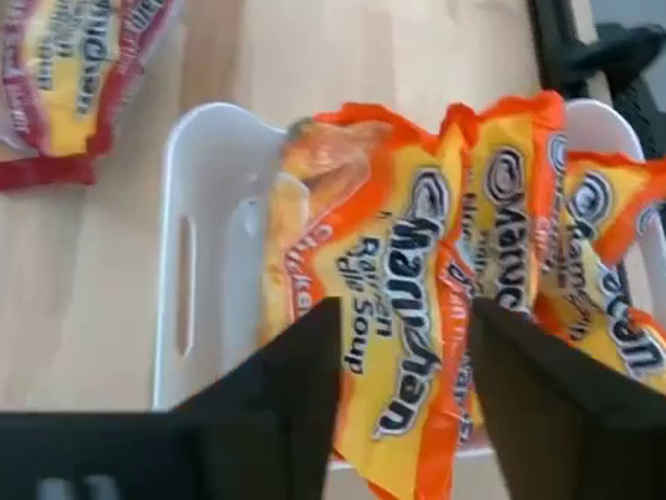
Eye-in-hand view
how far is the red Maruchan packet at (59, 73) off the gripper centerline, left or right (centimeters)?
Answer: left: 15.6
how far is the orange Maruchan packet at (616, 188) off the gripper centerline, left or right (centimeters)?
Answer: right: 9.0
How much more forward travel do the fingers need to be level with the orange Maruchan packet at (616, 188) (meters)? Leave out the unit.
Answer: 0.087
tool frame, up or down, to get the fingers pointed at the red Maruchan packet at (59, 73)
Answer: up
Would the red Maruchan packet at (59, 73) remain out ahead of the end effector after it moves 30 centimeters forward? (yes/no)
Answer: No
